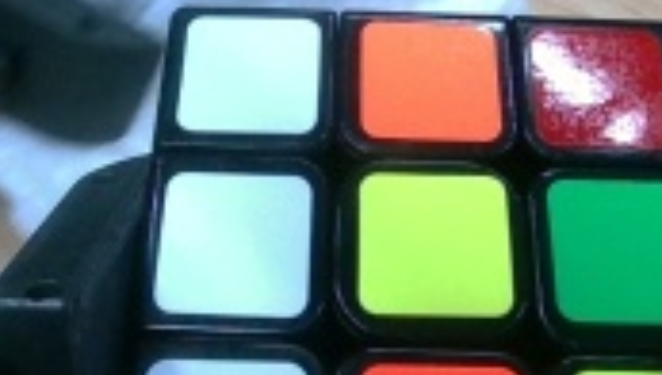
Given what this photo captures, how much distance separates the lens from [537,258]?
0.083 m

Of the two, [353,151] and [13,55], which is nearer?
[353,151]

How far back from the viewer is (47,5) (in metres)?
0.114

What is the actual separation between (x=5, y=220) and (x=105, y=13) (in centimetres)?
14.5

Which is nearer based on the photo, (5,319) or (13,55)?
(5,319)

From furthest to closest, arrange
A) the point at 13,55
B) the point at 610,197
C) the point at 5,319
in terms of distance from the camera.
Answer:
the point at 13,55, the point at 610,197, the point at 5,319

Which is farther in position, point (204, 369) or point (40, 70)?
point (40, 70)

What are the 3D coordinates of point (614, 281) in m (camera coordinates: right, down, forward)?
(0.028, 0.009, 0.081)

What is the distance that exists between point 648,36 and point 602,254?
0.085ft

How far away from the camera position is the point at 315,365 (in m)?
0.078

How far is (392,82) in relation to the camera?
0.293 feet

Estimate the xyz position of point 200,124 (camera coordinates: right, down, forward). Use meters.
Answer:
(-0.014, -0.007, 0.090)

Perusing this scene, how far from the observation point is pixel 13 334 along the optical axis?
0.065 meters

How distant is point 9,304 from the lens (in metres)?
0.064

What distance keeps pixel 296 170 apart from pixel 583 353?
34 mm

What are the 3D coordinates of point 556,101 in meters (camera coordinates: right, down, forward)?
(0.024, -0.009, 0.090)

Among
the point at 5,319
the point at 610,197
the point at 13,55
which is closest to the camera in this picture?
the point at 5,319

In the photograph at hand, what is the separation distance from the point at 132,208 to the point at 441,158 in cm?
3.2

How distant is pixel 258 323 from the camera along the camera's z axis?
8.0cm

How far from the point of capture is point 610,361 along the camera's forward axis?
0.257 feet

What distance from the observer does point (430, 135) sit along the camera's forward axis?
88 millimetres
